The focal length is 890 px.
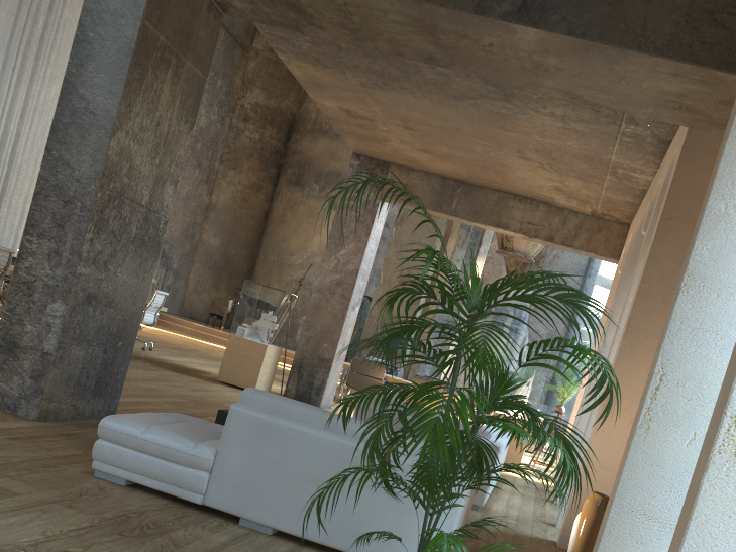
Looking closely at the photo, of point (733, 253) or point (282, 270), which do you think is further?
point (282, 270)

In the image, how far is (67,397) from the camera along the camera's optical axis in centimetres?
631

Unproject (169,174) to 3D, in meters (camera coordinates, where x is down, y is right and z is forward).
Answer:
(-0.76, -1.51, 7.03)

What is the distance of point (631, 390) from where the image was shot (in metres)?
6.93

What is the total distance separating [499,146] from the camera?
10971mm

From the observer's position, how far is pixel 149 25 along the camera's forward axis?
6298 millimetres

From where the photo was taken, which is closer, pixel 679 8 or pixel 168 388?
pixel 679 8

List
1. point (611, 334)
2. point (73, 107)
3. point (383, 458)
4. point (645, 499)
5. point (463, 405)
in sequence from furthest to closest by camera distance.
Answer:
point (611, 334) > point (73, 107) > point (645, 499) > point (383, 458) > point (463, 405)

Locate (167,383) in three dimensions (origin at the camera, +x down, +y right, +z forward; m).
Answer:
(1.30, -2.42, 10.70)

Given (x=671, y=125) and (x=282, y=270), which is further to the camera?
(x=282, y=270)

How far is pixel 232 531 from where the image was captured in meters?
4.49

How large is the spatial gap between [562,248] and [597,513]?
8.19 metres

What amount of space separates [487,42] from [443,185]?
7.40 meters

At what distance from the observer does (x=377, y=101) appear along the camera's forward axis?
1069 centimetres

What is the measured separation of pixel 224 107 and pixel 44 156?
2271 cm

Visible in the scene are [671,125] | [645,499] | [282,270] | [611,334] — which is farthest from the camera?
[282,270]

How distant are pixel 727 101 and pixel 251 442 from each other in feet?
12.1

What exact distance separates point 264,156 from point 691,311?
26.3 m

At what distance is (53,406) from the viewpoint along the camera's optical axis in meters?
6.15

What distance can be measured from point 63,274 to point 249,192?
77.5ft

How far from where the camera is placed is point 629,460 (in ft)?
13.5

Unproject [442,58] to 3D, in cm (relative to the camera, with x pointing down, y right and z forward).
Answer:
(-154, 54, 671)

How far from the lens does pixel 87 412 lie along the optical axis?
6.63m
